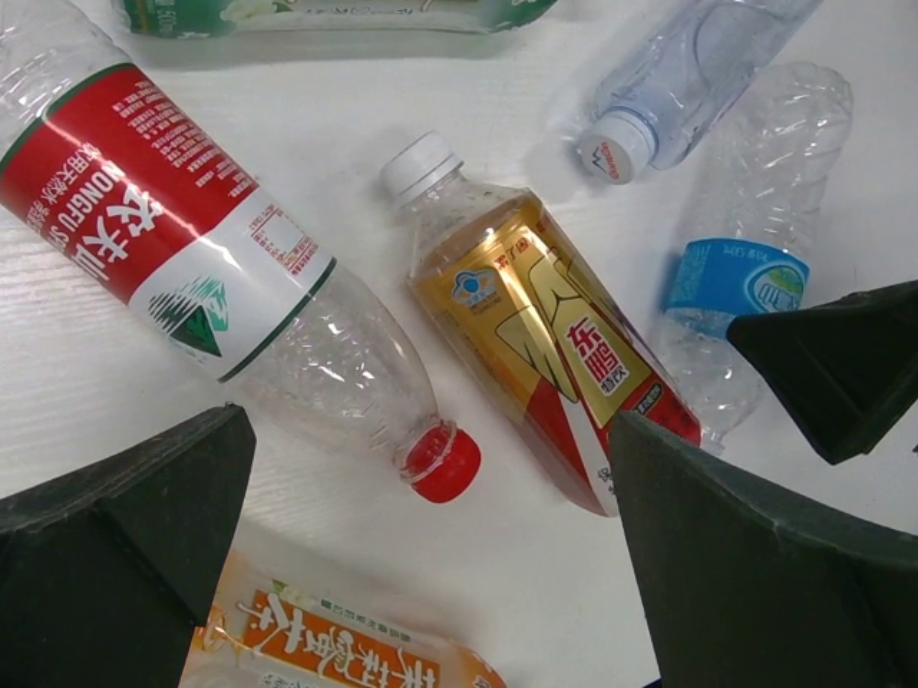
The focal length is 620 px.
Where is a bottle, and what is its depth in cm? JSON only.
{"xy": [30, 103], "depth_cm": 17.4}
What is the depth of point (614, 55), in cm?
33.2
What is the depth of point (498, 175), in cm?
30.6
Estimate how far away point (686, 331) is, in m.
0.324
